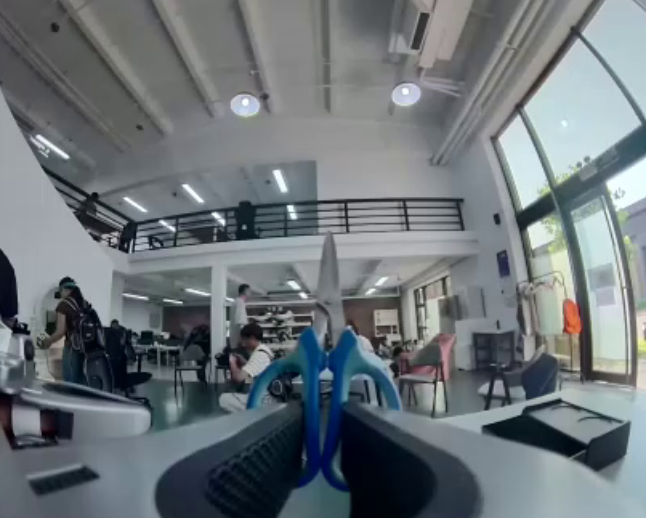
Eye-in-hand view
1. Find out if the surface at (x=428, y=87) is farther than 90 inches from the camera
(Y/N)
Y
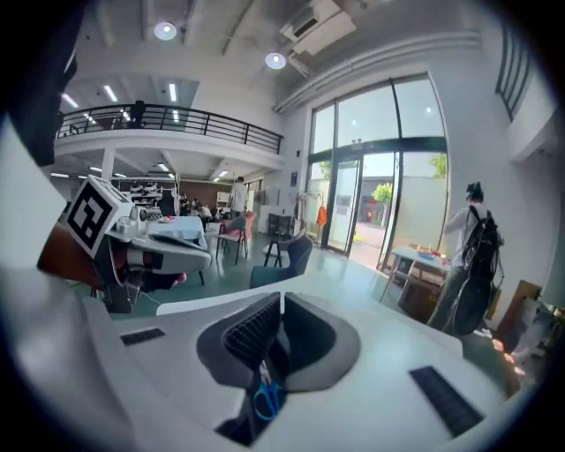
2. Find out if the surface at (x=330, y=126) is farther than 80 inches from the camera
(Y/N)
Y
